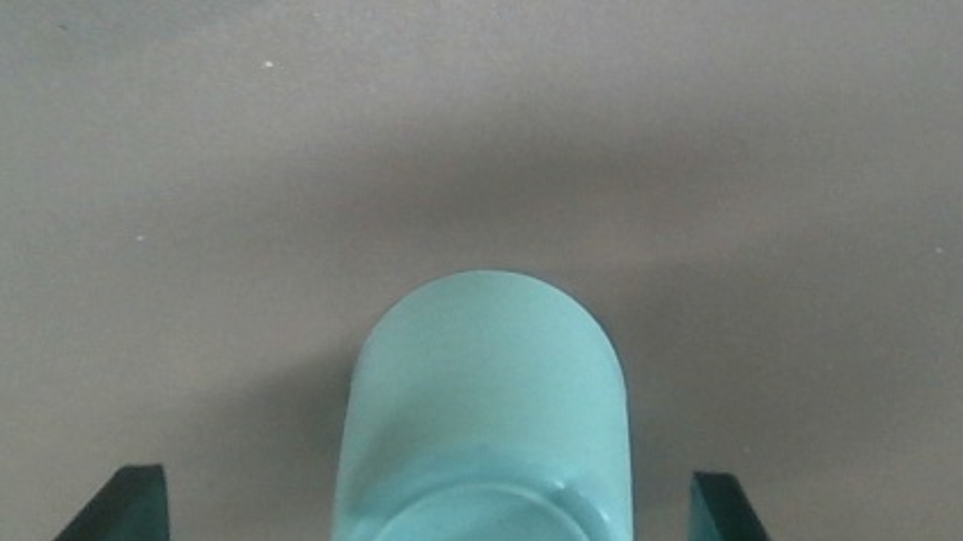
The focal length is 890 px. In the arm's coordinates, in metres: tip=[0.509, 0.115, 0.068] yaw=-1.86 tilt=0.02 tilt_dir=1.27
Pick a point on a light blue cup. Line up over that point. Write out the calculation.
Light blue cup: at (482, 510)
Going straight down, the gripper lands at: (438, 493)
Gap right in the image: about 0.009 m
Gap up in the image: about 0.003 m
Image right, in the arm's axes = (cos(yaw), sin(yaw)) = (cos(-1.86), sin(-1.86)) = (-0.285, -0.958)
Image up, in the arm's axes = (-sin(yaw), cos(yaw)) = (0.958, -0.285)
Move = gap right * image right + gap up * image up = 0.009 * (-0.285, -0.958) + 0.003 * (0.958, -0.285) = (0.000, -0.009) m
Goal = tip + move = (0.509, 0.115) + (0.000, -0.009) = (0.509, 0.106) m
Distance to move = sqrt(0.000^2 + (-0.009)^2) = 0.009 m
Lined up before moving (within 0.02 m)? 0.009 < 0.02, so yes
